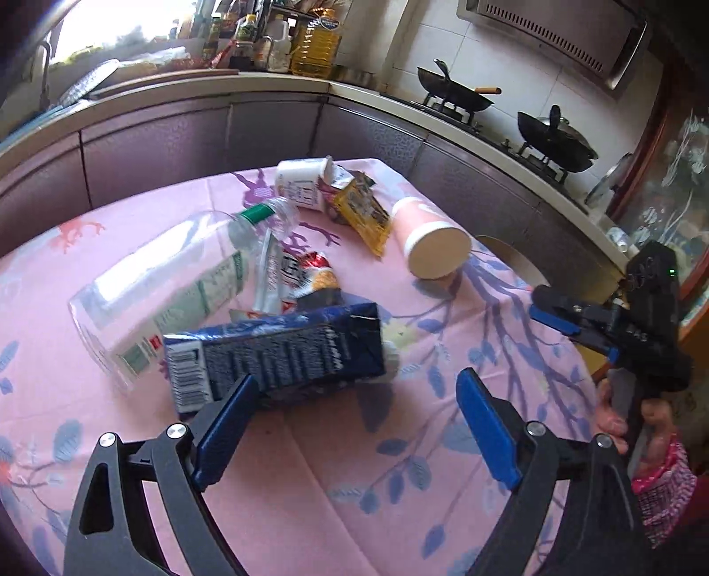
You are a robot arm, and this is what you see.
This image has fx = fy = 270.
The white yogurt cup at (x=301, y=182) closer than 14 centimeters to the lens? No.
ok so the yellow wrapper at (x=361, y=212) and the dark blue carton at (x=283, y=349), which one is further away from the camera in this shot The more distant is the yellow wrapper.
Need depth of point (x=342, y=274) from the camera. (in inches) I'd estimate 10.1 inches.
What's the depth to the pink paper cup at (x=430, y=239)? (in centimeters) I'd say 24.8 centimeters.
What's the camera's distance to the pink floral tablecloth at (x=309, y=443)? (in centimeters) Around 15.2 centimeters.
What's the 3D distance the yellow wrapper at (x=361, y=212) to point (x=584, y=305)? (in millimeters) That's roughly 244 millimeters.
